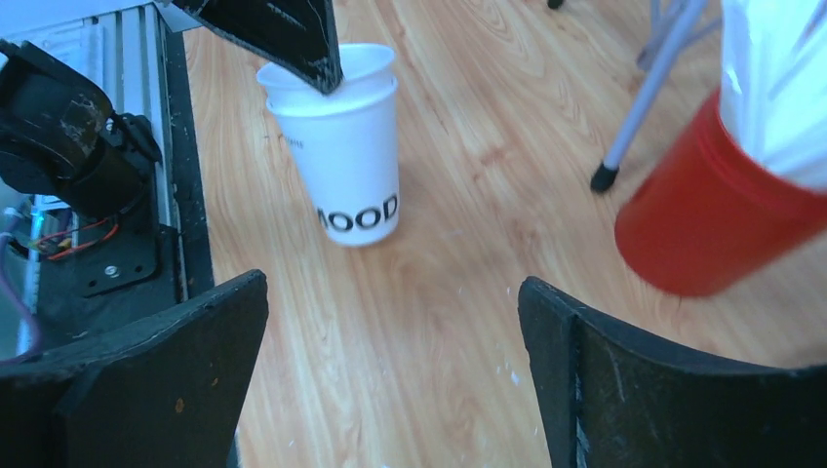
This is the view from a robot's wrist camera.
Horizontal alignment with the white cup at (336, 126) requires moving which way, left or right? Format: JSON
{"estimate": "left"}
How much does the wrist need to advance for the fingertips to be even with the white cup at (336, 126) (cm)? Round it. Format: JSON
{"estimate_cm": 12}
